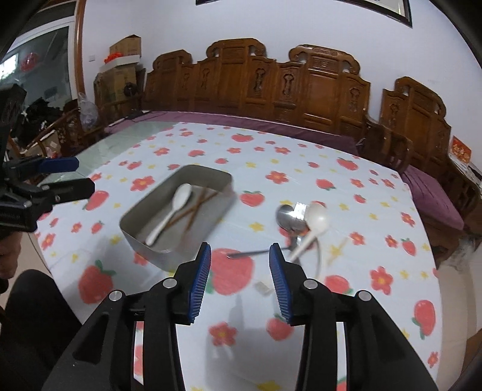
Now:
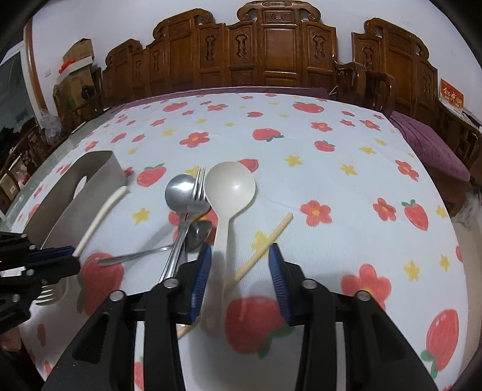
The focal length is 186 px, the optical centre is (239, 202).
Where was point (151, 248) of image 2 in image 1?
hidden
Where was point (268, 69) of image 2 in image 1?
[307, 112]
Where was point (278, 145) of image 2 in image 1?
[333, 194]
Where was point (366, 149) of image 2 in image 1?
[384, 203]
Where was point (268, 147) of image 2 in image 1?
[328, 195]
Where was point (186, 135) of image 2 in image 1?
[268, 172]
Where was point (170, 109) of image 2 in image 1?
[239, 139]
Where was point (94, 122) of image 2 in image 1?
[144, 124]
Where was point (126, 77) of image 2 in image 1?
[172, 86]
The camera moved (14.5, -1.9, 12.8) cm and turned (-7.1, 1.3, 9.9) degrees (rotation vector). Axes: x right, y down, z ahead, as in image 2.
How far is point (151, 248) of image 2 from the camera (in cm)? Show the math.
In image 1: hidden, so can't triangulate
Estimated depth ≈ 17.2 cm
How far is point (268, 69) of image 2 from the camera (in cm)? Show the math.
In image 1: (307, 112)
Lens distortion: too large to triangulate
Estimated depth ≈ 91.6 cm
